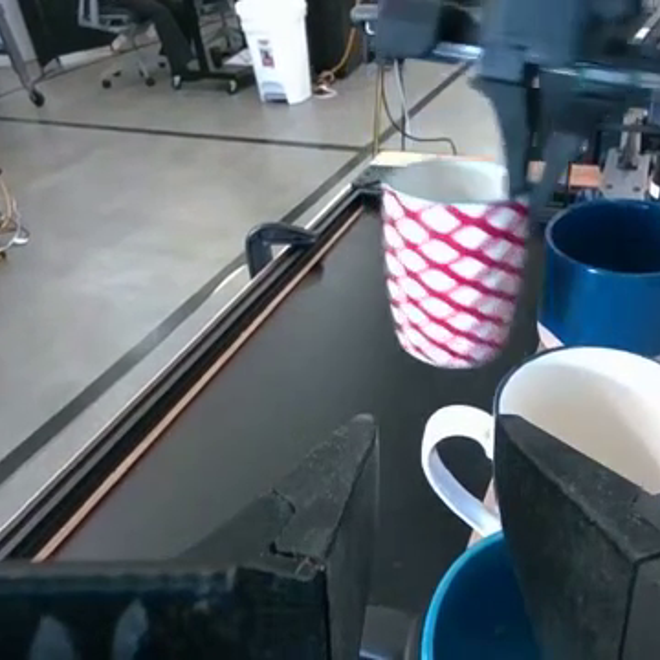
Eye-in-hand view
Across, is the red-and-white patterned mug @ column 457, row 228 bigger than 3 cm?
Yep.
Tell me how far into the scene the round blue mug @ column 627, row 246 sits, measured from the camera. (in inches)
The depth is 17.0 in.
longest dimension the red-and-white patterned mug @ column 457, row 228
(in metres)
It comes to about 0.122 m.
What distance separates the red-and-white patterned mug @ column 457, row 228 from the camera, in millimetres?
301 mm.
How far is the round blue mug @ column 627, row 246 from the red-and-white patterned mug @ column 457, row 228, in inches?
Best guess: 7.5 in.
